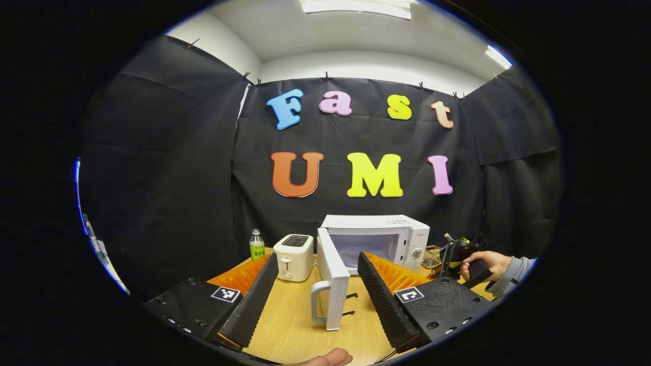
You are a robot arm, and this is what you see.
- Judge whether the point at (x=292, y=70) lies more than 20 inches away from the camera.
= yes
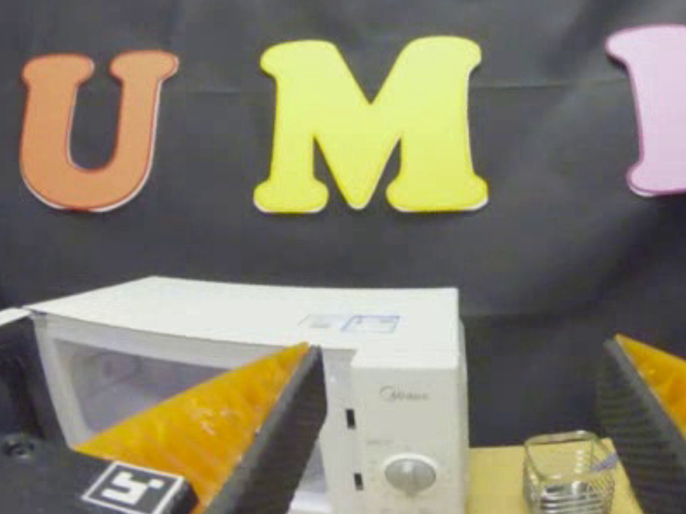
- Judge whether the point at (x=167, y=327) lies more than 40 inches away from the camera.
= no
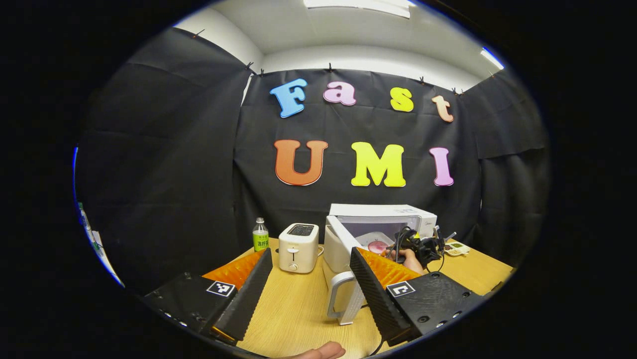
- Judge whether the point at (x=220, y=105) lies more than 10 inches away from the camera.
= yes
